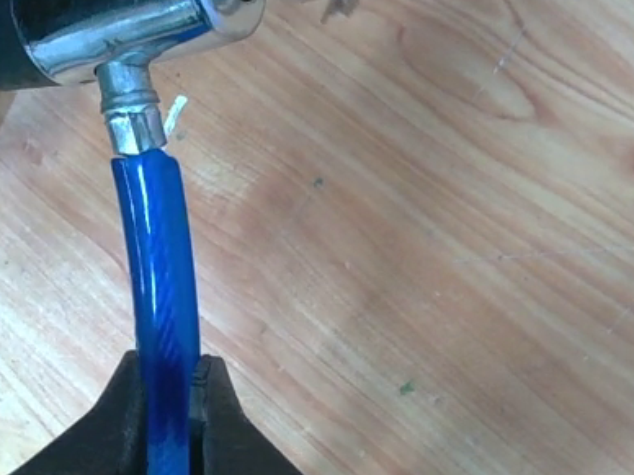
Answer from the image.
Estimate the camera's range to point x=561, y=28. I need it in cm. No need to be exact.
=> 21
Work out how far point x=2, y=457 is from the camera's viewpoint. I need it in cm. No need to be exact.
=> 23
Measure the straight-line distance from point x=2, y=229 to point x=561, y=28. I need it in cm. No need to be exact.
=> 18
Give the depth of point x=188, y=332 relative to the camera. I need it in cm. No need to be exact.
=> 13
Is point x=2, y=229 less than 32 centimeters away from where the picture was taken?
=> yes
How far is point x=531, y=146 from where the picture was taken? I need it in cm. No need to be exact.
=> 21
